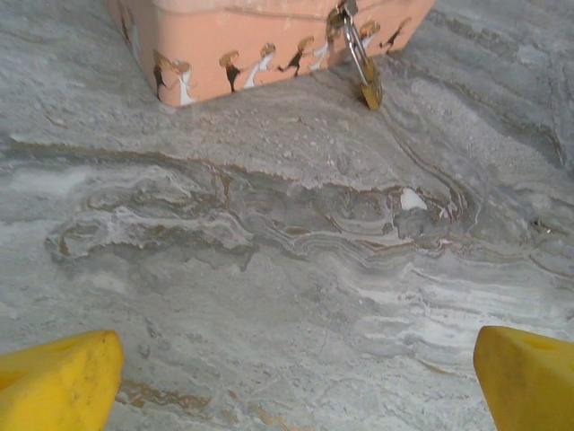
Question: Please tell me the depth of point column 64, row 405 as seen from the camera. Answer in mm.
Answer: 73 mm

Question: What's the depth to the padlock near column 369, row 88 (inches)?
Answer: 10.4 in

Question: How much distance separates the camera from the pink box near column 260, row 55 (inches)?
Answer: 8.9 in

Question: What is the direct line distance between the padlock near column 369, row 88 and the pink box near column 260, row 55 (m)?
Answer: 0.087 m

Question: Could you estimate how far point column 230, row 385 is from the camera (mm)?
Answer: 173 mm

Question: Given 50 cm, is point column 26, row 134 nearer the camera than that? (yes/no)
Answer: yes

